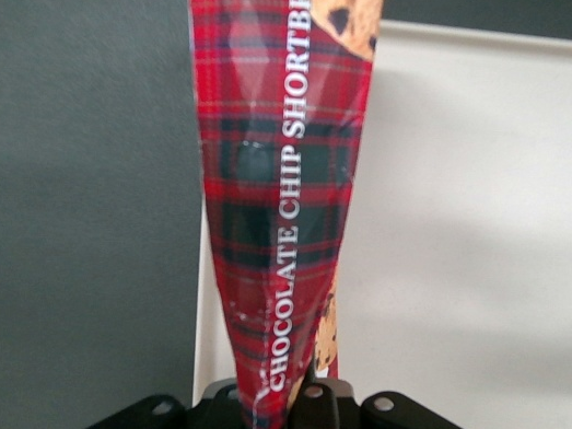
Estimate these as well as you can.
### Could you tell me how far apart the surface at x=266, y=166 and the red cookie box seen at x=282, y=169 really are? Give it in millimeters. A rough figure will do. Answer in a sentence.
They're about 3 millimeters apart.

### The red cookie box seen at x=282, y=169 or the tray seen at x=506, y=223: which one is nearer the camera? Tell me briefly.
Going with the red cookie box.

### From this vantage point, how far off is the surface at x=460, y=314? Give it in millimeters. A rough figure will do. Answer in a sentence.
The depth is 239 millimeters.

